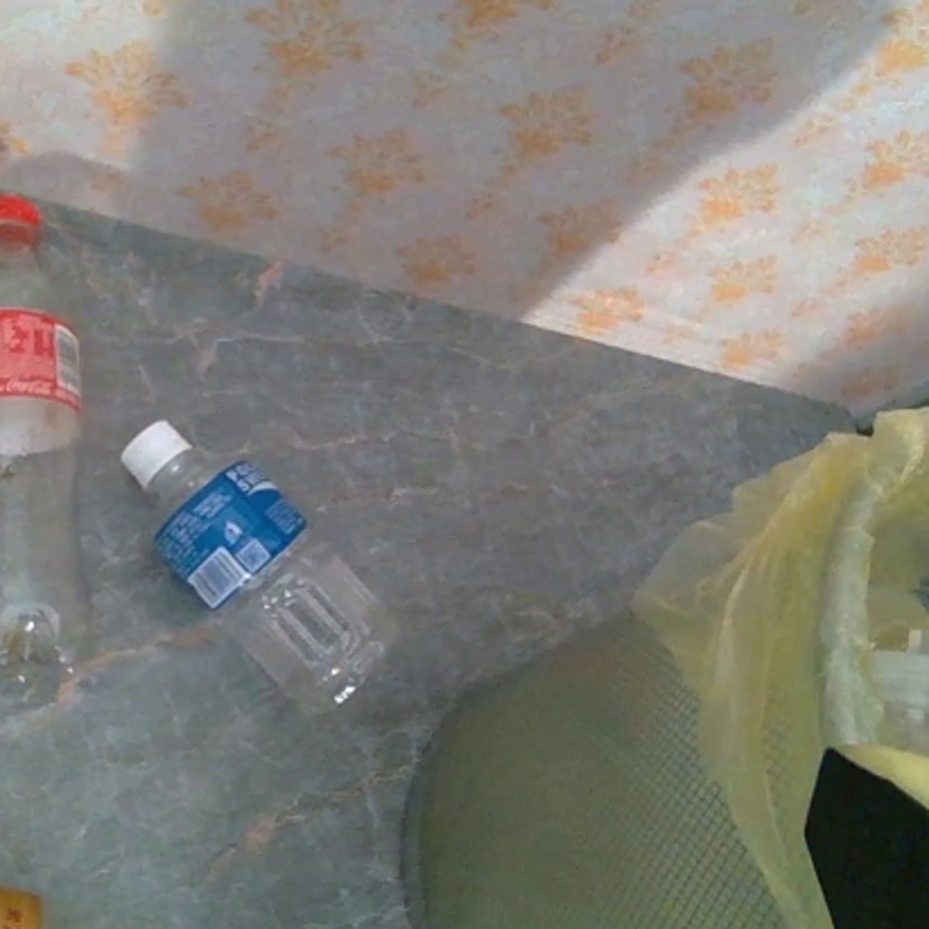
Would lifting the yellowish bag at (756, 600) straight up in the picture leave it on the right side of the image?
yes

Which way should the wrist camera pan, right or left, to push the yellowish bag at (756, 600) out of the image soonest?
left

